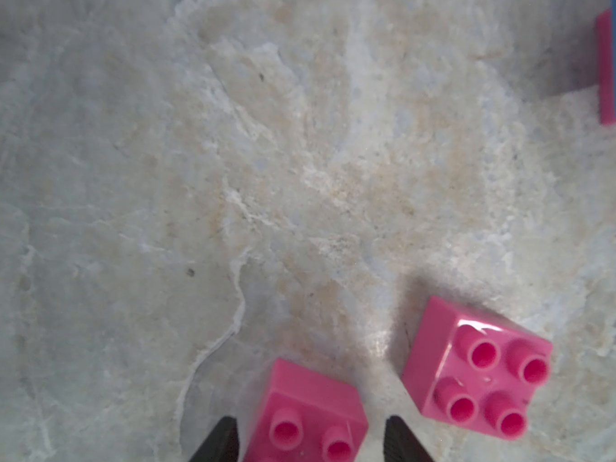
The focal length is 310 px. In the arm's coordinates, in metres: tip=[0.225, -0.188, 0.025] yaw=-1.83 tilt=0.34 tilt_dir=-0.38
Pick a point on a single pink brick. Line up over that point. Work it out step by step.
Single pink brick: at (301, 444)
Where the gripper would land: (312, 427)
Offset right in the picture: about -0.003 m
Offset up in the picture: about 0.000 m
Picture right, in the arm's axes = (cos(yaw), sin(yaw)) = (cos(-1.83), sin(-1.83)) = (-0.256, -0.967)
Picture up, in the arm's axes = (-sin(yaw), cos(yaw)) = (0.967, -0.256)
Move = offset right * picture right + offset up * picture up = -0.003 * (-0.256, -0.967) + 0.000 * (0.967, -0.256) = (0.001, 0.003) m
Goal = tip + move = (0.225, -0.188) + (0.001, 0.003) = (0.226, -0.185) m
Length of the move = sqrt(0.001^2 + 0.003^2) = 0.003 m
Lined up before the move (within 0.02 m)? 0.003 < 0.02, so yes
